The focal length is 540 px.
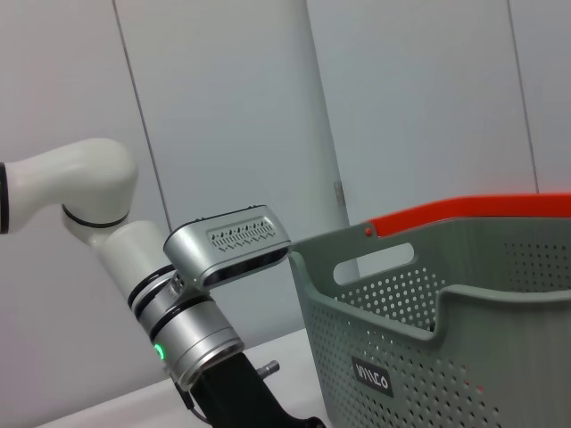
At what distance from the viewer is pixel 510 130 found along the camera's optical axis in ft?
1.937

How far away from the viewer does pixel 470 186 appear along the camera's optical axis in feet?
2.173

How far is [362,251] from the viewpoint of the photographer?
62.8cm

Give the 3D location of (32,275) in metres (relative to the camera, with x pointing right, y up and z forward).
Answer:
(-0.363, -0.083, 0.767)

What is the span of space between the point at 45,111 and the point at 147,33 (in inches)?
7.31

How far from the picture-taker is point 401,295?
2.113ft

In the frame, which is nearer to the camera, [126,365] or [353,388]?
[353,388]

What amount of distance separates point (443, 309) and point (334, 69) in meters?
0.604

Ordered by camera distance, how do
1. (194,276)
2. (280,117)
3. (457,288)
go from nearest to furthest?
(457,288) < (194,276) < (280,117)

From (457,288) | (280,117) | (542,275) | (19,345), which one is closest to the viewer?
(457,288)

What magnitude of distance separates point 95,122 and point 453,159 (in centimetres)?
50.4

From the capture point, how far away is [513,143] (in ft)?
1.937

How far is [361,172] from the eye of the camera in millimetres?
862

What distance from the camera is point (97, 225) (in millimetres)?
537

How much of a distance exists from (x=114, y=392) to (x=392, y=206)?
0.500m

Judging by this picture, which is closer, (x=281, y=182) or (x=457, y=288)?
(x=457, y=288)

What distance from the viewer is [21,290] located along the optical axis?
0.762 meters

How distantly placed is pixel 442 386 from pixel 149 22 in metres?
0.673

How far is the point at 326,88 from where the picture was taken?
88.7 centimetres

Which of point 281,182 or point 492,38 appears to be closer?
point 492,38

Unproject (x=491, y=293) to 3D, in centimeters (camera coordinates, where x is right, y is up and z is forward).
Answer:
(10.8, -4.1, 29.2)

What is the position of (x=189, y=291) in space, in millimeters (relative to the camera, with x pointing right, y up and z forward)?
(-90, -66, 483)

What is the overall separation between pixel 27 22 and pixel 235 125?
32.0 cm
